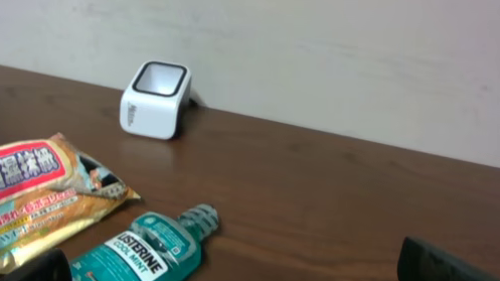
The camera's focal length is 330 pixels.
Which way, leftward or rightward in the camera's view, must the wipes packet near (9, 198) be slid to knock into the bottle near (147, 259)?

Rightward

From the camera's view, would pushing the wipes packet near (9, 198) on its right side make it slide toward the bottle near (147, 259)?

No

